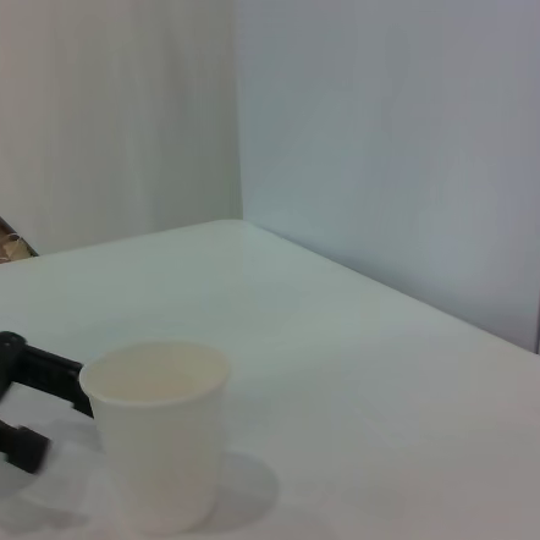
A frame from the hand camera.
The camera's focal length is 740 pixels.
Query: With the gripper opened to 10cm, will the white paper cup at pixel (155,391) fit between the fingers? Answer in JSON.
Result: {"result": true}
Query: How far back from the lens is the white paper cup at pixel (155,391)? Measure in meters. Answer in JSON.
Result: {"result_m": 0.381}
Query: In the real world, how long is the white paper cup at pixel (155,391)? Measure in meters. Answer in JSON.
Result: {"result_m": 0.093}
